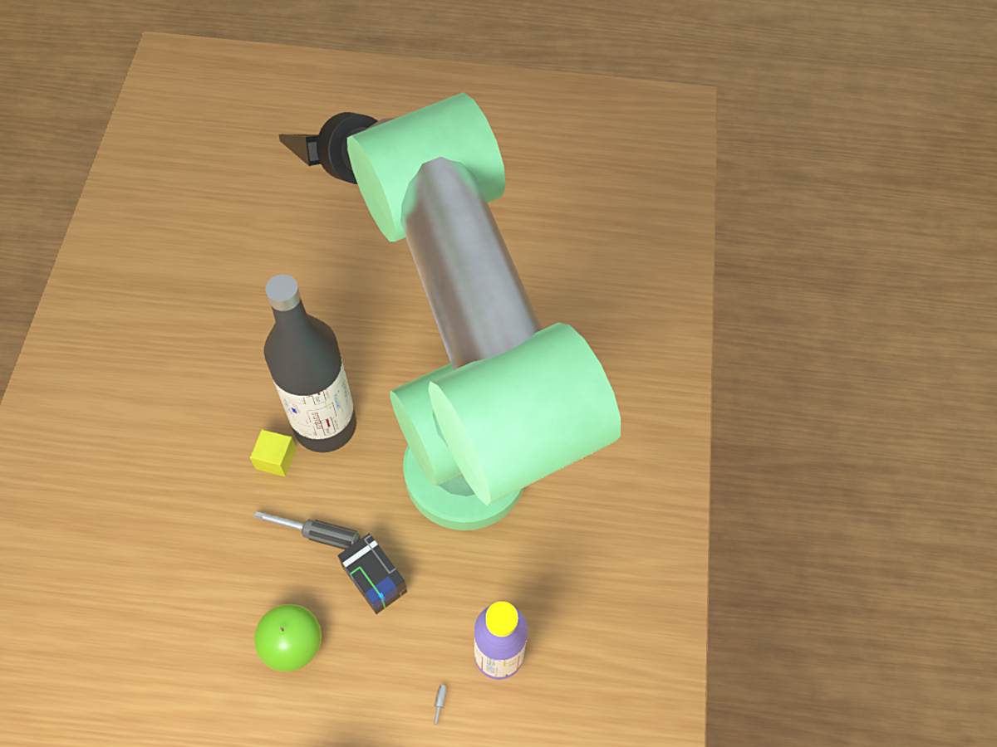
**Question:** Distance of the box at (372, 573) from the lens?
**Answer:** 1.083 m.

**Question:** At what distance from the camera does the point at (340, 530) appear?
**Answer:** 1.130 m.

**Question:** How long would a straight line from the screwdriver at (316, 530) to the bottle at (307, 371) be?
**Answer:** 0.205 m.

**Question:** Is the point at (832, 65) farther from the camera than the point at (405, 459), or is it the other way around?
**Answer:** The point at (832, 65).

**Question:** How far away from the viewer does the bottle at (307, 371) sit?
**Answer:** 1.028 m.

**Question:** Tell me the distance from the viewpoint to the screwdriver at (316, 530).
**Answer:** 1.130 m.

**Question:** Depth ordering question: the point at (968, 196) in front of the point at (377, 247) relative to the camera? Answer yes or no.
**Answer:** No.

